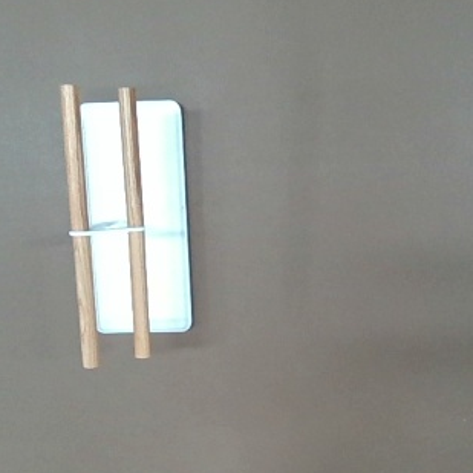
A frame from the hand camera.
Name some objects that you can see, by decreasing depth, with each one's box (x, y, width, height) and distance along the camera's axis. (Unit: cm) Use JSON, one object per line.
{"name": "white rectangular tray", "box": [81, 101, 112, 233], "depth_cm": 60.5}
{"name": "wooden stick", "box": [118, 87, 32, 271], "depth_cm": 51.0}
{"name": "wooden stick", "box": [60, 84, 39, 285], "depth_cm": 49.4}

